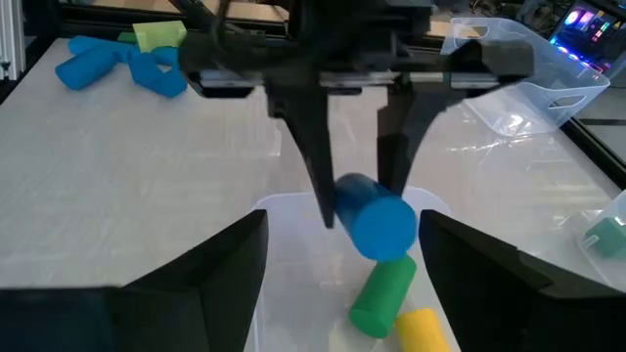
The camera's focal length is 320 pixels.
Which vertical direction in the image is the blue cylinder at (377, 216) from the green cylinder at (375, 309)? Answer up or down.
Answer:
up
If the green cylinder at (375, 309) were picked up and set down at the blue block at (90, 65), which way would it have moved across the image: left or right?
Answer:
left
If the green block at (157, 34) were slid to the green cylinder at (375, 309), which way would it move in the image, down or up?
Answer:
down
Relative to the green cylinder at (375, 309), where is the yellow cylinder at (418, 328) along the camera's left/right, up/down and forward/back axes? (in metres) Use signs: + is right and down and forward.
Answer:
[+0.029, +0.012, -0.002]
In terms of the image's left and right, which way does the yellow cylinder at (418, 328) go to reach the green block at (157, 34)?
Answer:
left
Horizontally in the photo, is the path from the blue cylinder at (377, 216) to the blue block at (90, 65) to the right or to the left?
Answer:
left
